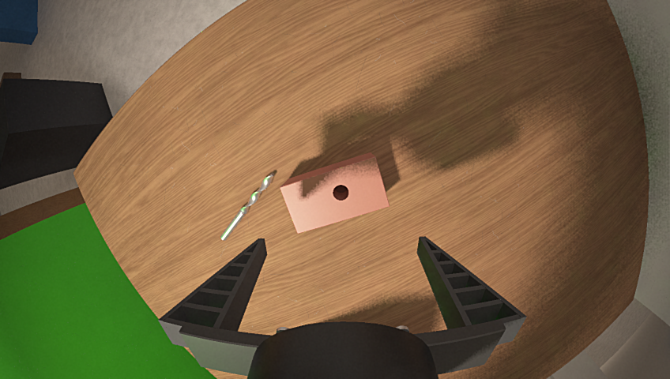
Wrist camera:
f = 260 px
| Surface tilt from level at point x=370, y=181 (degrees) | 0° |
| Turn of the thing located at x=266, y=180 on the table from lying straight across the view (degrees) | 48° |
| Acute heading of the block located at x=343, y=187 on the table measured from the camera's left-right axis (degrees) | 18° |
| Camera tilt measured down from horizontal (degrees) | 76° |
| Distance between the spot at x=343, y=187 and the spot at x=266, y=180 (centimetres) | 7 cm |
